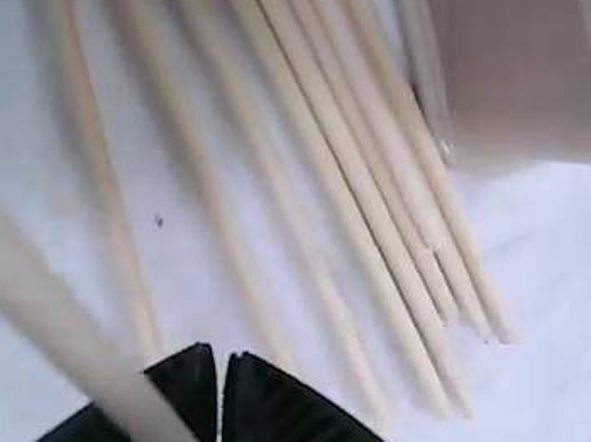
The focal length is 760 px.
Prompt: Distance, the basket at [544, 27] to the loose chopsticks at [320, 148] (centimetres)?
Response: 5.2 cm

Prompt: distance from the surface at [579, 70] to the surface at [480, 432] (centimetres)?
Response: 10.0 cm

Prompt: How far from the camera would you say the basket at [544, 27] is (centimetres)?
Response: 14.3 cm

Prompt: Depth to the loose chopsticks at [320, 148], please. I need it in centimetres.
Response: 17.2 cm

